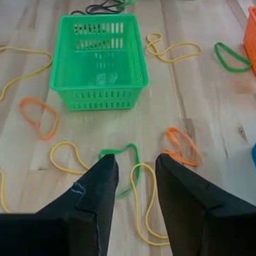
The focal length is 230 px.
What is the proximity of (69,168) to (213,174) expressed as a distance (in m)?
0.163

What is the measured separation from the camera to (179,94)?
334 millimetres

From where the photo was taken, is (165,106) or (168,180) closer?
(168,180)

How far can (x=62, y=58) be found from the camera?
12.01 inches

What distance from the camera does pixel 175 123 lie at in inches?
12.00

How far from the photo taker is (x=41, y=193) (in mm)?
242

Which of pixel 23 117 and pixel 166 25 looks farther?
pixel 166 25

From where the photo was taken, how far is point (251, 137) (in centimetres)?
29.7

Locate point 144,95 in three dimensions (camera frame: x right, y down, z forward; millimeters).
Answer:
(23, -46, 330)

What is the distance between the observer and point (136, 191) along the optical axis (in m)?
0.250

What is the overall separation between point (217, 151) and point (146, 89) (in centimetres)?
12.8

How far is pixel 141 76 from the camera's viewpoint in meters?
0.280

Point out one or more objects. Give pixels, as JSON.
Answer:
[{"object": "green band", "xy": [120, 151]}]

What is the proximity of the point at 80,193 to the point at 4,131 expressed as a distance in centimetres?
25.9

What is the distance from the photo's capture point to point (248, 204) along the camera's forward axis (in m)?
0.065

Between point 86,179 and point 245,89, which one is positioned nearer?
point 86,179

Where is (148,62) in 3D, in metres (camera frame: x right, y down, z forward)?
(0.032, -0.105, 0.371)

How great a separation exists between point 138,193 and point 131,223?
3.2 cm
